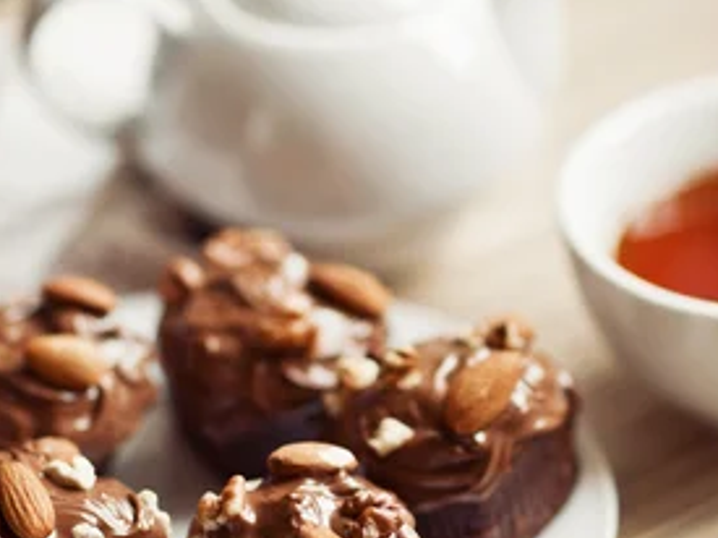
camera depth of the white teapot at pixel x=325, y=61 - 37.1 inches.
